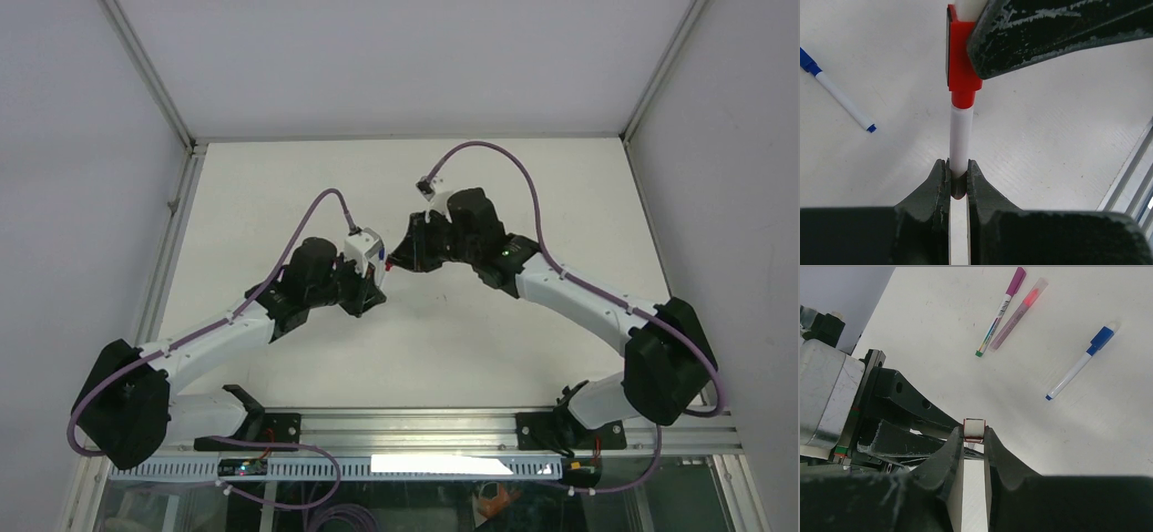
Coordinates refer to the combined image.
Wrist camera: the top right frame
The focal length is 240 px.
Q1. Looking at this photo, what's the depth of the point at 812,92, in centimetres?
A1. Approximately 21.3 centimetres.

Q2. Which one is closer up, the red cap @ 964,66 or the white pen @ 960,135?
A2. The red cap.

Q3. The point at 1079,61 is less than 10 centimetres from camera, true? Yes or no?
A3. No.

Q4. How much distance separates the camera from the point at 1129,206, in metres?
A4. Approximately 0.316 metres.

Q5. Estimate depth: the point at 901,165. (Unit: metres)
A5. Approximately 0.231 metres.

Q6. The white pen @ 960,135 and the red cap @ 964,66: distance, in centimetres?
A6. Approximately 3.6 centimetres.

